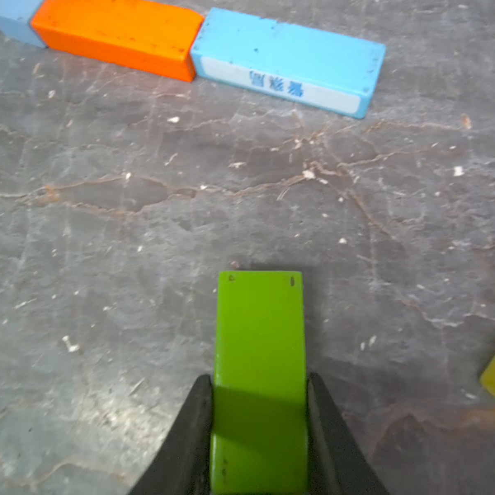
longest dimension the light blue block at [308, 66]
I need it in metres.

Looks like 0.086m.

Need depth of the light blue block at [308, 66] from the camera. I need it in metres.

Maybe 0.124m.

